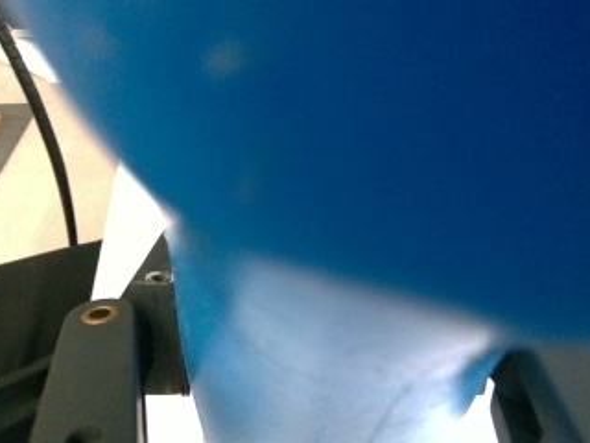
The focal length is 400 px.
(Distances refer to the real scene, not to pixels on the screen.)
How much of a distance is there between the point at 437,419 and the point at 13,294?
38.6 cm

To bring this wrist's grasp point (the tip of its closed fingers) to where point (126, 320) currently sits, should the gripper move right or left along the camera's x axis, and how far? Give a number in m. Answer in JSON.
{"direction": "left", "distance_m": 0.030}

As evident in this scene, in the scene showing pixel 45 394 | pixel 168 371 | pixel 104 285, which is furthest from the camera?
pixel 104 285

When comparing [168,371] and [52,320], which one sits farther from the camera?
[52,320]

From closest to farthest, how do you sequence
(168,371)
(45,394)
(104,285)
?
(45,394)
(168,371)
(104,285)

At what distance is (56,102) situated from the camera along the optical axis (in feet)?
4.751

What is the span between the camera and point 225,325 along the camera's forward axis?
0.200 ft

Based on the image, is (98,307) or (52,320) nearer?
(98,307)

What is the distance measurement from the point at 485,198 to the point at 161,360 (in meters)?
0.066

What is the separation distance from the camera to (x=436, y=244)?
0.147 feet

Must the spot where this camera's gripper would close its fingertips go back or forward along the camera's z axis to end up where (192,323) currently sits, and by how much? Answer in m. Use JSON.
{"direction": "back", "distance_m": 0.046}

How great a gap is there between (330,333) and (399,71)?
0.035 meters

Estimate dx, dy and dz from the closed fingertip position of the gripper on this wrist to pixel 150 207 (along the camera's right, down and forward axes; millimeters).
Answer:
(-96, -18, 147)

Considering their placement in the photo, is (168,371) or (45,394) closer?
(45,394)

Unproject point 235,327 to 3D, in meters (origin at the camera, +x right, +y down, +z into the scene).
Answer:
(-0.009, 0.016, 0.060)

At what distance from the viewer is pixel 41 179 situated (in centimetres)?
118.8

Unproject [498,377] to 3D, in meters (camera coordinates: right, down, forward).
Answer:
(0.035, 0.027, 0.073)

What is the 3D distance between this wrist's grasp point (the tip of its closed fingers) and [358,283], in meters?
0.064

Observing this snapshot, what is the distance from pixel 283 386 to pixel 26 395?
1.70 inches

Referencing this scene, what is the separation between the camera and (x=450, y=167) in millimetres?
40

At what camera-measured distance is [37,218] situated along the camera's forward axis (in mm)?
1080

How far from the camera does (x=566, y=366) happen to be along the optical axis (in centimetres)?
6.4

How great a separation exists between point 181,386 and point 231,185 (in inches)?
2.12

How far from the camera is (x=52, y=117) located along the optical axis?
1391 mm

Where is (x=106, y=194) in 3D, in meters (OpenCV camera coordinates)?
(-0.565, -0.080, 1.147)

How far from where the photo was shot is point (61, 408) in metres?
0.051

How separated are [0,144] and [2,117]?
0.583ft
